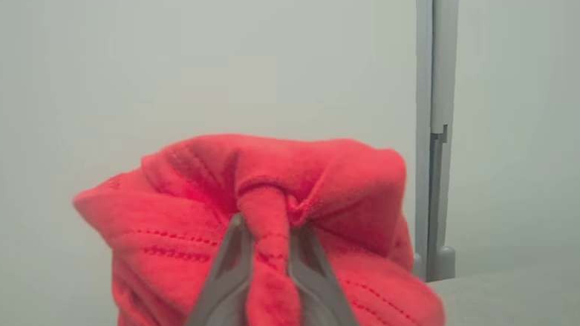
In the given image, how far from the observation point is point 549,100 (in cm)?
72.3

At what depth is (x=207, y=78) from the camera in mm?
617

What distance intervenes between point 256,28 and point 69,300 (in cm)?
61.7

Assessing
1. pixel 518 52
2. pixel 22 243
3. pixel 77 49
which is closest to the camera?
pixel 77 49

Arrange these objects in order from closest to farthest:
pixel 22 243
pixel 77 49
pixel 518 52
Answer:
pixel 77 49, pixel 22 243, pixel 518 52

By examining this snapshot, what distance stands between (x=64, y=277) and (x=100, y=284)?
0.066m

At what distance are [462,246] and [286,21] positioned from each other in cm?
59.1

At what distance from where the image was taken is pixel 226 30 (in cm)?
60.5

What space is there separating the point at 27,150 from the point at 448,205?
79.4 centimetres

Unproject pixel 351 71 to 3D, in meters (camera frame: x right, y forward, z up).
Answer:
(0.106, 0.654, 0.157)

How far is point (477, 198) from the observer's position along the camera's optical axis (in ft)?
2.509

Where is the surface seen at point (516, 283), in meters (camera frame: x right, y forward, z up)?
(0.284, 0.449, -0.151)

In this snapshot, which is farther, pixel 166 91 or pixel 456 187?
pixel 456 187

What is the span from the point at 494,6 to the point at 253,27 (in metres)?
0.422

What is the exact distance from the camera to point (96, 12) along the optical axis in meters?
0.566

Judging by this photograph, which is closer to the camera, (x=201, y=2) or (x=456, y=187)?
(x=201, y=2)

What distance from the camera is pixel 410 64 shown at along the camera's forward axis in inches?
26.25

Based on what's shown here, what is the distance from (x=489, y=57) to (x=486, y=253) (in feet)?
1.373

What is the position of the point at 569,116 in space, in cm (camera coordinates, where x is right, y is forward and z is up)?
(55.2, 73.7, 9.2)

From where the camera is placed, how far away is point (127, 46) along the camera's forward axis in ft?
1.920

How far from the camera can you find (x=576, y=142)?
2.477 feet

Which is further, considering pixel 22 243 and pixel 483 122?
pixel 483 122

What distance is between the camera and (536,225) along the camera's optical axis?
2.621 feet
